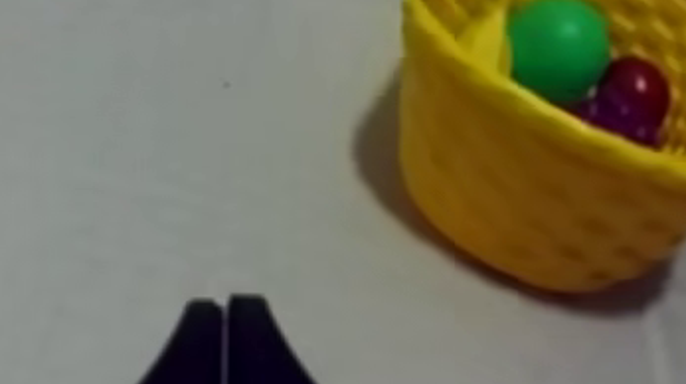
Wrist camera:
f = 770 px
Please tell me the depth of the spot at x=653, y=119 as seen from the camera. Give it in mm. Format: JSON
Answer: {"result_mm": 423}
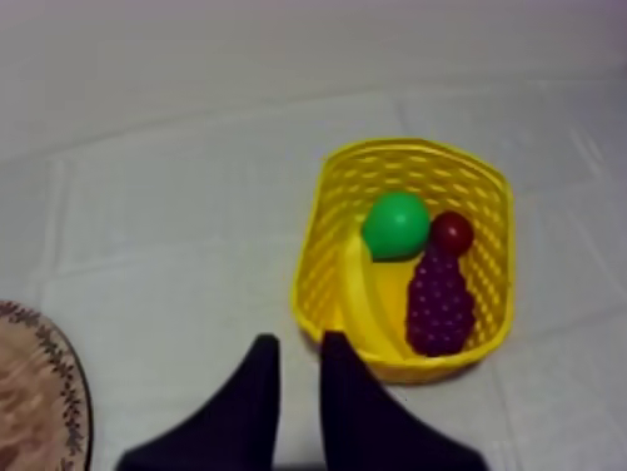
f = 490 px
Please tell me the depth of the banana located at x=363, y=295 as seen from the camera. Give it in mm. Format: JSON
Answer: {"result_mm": 448}
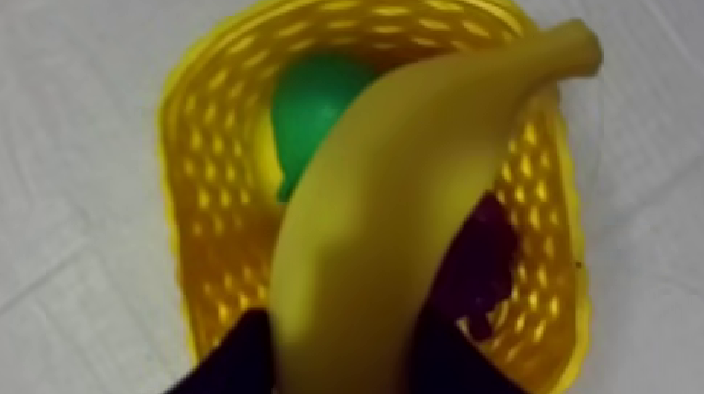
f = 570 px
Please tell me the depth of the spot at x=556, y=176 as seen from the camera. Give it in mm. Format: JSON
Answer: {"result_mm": 247}
